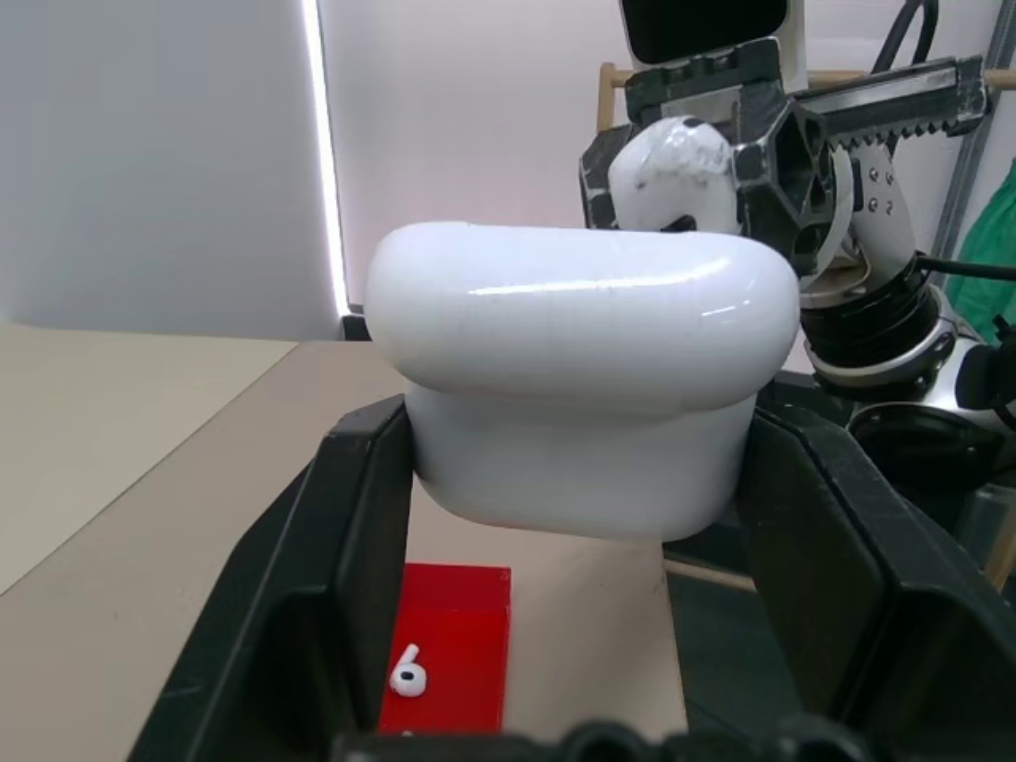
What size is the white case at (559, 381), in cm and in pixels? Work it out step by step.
Real size ~ 4.4 cm
Edge pixels: (402, 375), (757, 390)
Size in the image = sqrt((757 - 402)**2 + (390 - 375)**2) = 355 px
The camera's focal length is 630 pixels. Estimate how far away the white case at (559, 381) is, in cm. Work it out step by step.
Depth = focal length * real size / size in the image = 630 * 4.4 / 355 = 7.8 cm
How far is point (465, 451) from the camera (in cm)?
9.4
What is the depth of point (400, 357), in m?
0.079
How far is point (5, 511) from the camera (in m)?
0.407
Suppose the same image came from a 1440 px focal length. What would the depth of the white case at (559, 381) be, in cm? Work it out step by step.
Depth = focal length * real size / size in the image = 1440 * 4.4 / 355 = 17.8 cm
